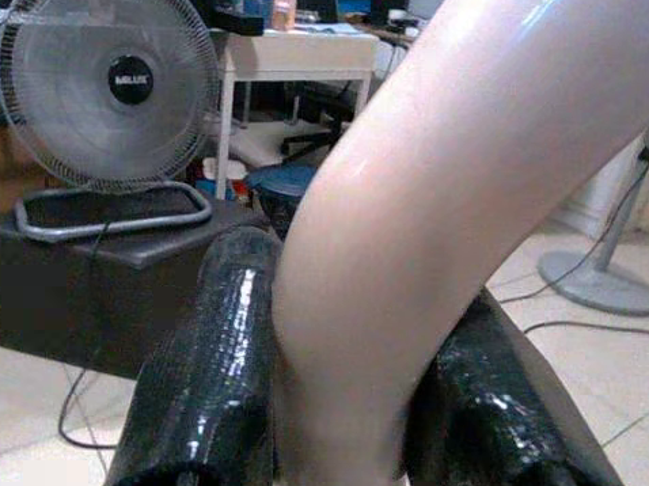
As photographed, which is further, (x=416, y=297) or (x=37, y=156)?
(x=37, y=156)

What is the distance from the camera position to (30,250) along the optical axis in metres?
0.969

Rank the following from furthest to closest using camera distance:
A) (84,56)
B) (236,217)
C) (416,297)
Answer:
(236,217)
(84,56)
(416,297)

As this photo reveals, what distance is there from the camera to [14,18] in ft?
2.736

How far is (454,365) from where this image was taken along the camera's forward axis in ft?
0.203

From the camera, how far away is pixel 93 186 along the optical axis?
99.7 cm

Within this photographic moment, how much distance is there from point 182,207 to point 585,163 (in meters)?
1.115

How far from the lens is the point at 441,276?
0.061 m

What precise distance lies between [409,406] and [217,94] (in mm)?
1105

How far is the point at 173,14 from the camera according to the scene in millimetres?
988

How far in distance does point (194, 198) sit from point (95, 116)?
291mm

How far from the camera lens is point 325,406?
68mm

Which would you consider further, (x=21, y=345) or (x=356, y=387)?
(x=21, y=345)

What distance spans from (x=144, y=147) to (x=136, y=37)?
0.198m

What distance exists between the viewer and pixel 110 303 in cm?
100.0

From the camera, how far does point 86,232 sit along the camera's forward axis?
38.46 inches

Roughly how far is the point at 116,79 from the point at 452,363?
3.236 ft

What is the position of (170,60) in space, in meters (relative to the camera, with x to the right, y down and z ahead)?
(-0.288, -0.341, 0.988)

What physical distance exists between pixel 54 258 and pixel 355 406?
103.0 centimetres

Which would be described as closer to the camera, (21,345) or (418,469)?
(418,469)

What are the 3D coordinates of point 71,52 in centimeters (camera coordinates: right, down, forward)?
(-43.0, -32.4, 88.5)

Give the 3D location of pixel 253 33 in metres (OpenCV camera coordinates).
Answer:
(-0.163, -0.480, 1.220)

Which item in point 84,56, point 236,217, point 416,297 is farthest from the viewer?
point 236,217
